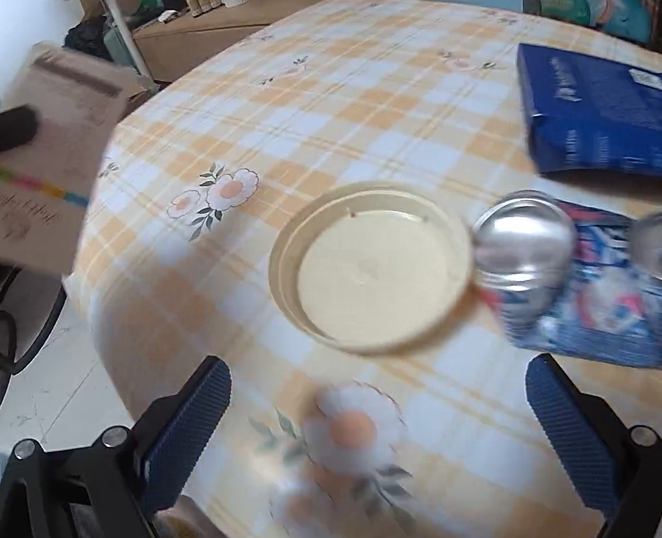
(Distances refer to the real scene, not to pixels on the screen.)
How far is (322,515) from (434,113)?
0.252 metres

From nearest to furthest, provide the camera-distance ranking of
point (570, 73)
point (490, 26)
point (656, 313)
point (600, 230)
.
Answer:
point (656, 313) < point (600, 230) < point (570, 73) < point (490, 26)

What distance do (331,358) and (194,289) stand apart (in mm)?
91

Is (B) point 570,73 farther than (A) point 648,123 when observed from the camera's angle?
Yes

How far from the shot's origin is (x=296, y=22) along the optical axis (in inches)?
18.30

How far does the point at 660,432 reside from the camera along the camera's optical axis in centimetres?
9.4

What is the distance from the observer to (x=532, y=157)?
0.611ft

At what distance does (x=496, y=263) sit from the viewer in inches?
5.64

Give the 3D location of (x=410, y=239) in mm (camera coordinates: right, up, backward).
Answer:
(39, 15, -182)

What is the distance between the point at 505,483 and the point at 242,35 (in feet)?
3.191

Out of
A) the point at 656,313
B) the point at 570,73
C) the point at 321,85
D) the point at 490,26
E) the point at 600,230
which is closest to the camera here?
the point at 656,313

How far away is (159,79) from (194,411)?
161.9cm

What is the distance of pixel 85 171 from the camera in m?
0.143

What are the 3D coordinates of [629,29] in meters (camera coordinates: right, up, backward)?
(0.367, 0.308, -0.279)

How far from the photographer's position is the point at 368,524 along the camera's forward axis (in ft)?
0.367

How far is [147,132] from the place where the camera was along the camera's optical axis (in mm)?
345

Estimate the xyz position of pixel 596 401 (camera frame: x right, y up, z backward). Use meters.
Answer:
(0.065, -0.034, -0.071)

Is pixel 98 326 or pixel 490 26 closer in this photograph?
pixel 98 326

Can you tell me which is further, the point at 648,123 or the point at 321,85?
the point at 321,85

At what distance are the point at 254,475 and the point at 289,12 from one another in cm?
82.9

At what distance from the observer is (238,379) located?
0.159 m

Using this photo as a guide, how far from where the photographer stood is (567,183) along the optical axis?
0.178m

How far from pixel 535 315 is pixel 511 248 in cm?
3.1
